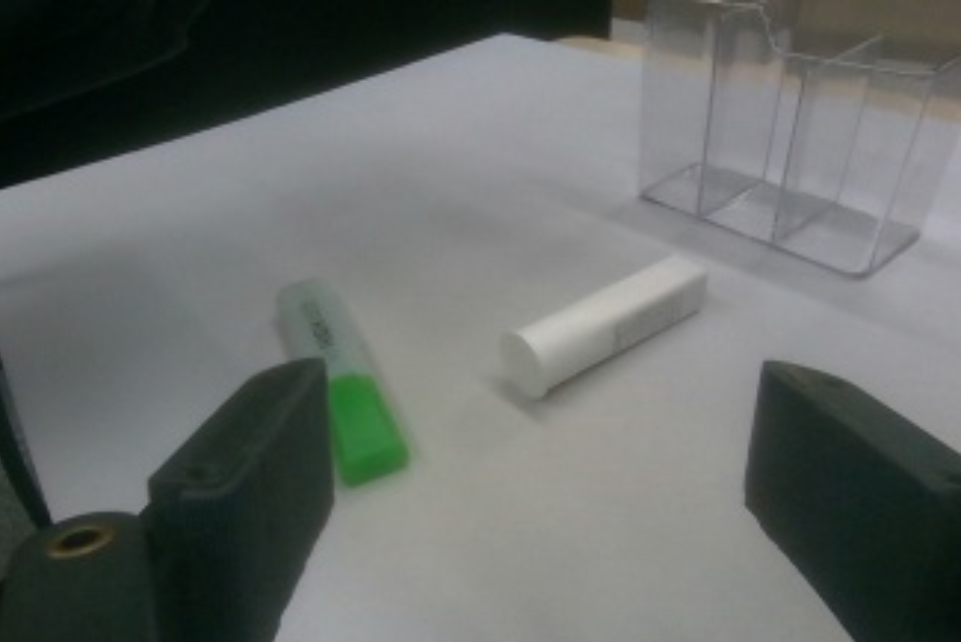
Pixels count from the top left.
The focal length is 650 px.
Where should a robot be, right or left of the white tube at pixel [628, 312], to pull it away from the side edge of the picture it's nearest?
left
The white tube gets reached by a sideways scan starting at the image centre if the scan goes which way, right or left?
right
